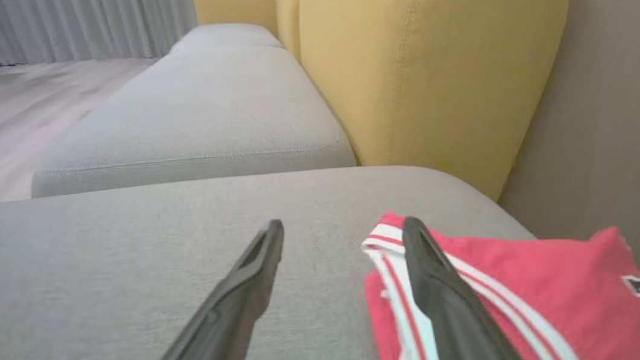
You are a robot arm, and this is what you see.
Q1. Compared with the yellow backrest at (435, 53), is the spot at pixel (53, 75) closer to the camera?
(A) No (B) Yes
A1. A

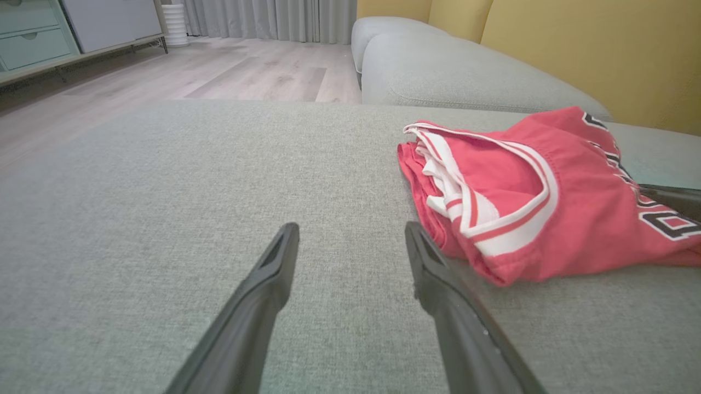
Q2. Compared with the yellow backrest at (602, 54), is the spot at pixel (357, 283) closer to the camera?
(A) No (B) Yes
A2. B

